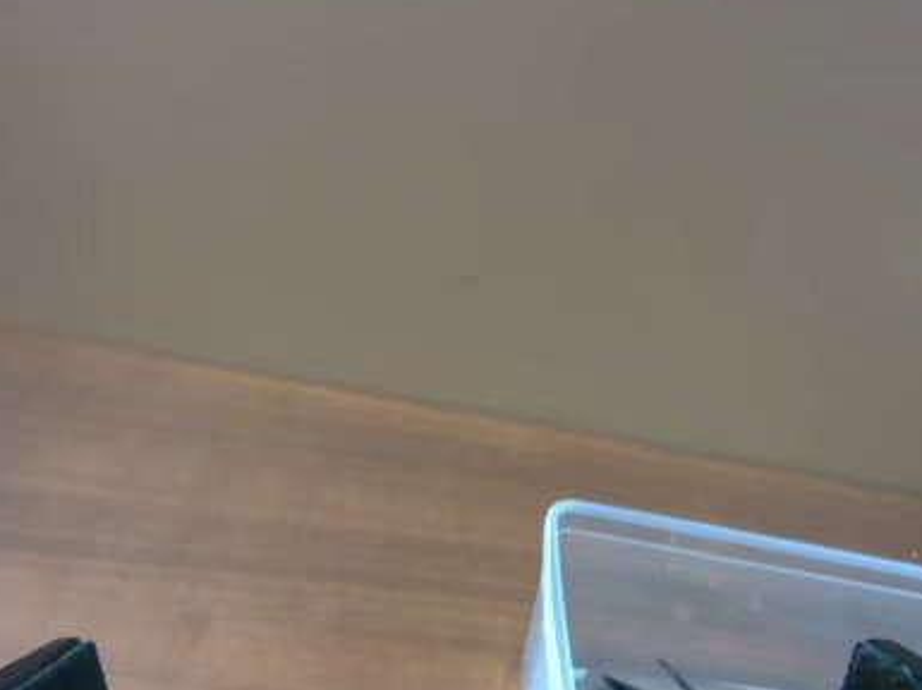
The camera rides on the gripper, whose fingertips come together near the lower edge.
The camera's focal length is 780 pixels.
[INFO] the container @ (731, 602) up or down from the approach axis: Down.
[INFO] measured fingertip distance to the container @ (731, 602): 348 mm.
